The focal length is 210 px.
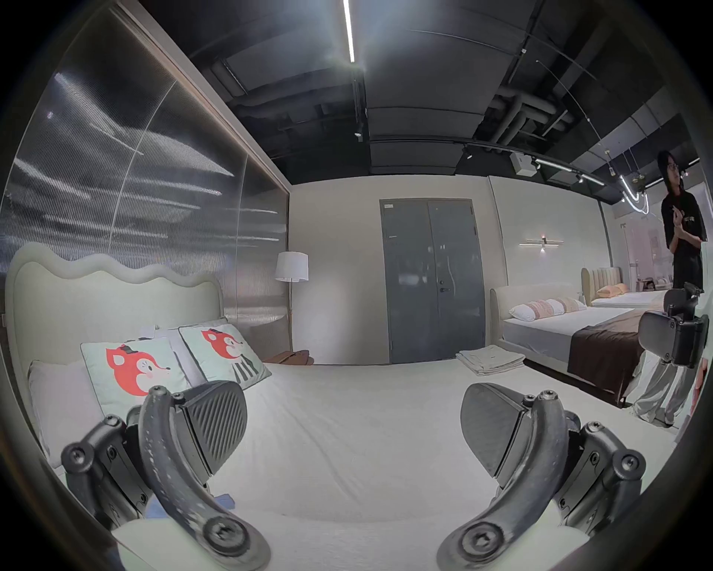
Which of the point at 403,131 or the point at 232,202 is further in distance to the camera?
the point at 403,131

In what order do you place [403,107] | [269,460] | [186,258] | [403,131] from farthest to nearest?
1. [403,131]
2. [403,107]
3. [186,258]
4. [269,460]

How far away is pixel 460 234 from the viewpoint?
9.141 ft

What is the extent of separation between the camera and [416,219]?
2.854 meters

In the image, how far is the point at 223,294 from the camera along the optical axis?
1.507 m

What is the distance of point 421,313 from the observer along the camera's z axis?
2772 millimetres

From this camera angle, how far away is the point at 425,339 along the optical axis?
9.011 ft

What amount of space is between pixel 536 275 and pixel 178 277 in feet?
14.149

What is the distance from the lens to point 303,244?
296.1cm

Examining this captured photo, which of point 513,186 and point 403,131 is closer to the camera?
point 403,131

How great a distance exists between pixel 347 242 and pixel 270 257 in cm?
107.1

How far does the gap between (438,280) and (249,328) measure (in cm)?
240.2

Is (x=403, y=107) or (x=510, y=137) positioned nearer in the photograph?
(x=403, y=107)

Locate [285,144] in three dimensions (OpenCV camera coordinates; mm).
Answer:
(-1289, -2535, 3127)

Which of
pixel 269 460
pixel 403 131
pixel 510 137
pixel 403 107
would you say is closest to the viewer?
pixel 269 460

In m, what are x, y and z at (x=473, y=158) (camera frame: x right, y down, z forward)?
(1.991, -2.159, 2.832)

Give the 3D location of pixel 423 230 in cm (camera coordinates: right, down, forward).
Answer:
(94.7, -77.9, 283.6)

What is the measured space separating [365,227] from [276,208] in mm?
1268

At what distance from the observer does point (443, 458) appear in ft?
1.270

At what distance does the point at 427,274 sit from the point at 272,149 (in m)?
3.463

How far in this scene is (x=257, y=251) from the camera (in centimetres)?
213.8

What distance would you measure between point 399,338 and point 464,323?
0.961m

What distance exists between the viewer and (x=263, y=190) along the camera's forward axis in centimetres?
227.7
